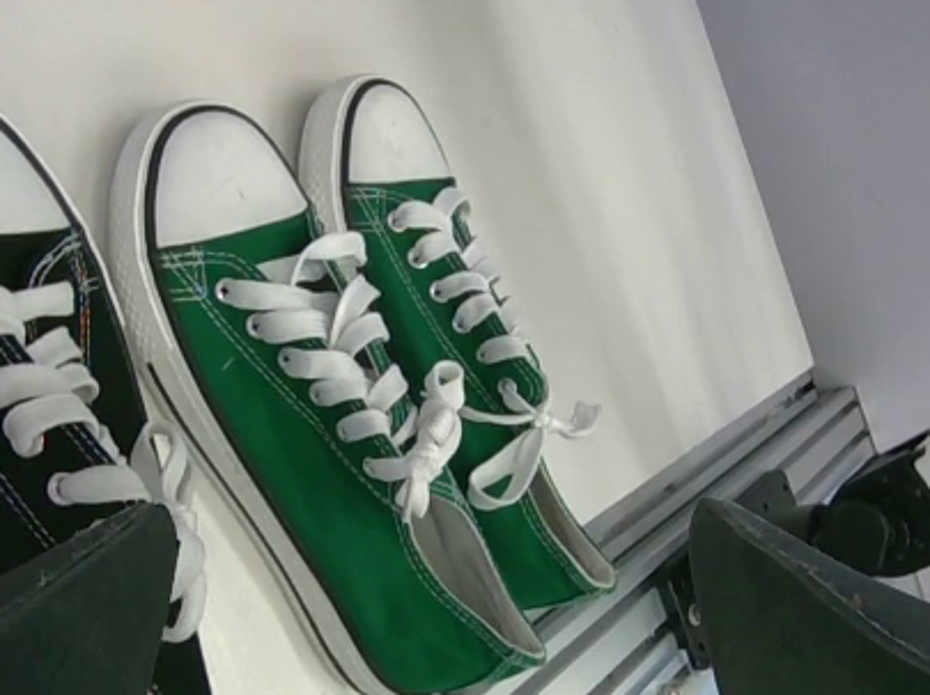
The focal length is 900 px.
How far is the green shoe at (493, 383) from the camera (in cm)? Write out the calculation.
Actual size ≈ 25.2 cm
Edges: (340, 82), (601, 593)
Size in the image = √((601 − 340)² + (593 − 82)²) = 574 px
Depth = focal length × actual size ÷ size in the image = 900 × 25.2 ÷ 574 = 39.5 cm
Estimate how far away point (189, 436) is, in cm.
33.6
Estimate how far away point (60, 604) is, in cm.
10.5
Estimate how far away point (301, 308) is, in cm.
33.0
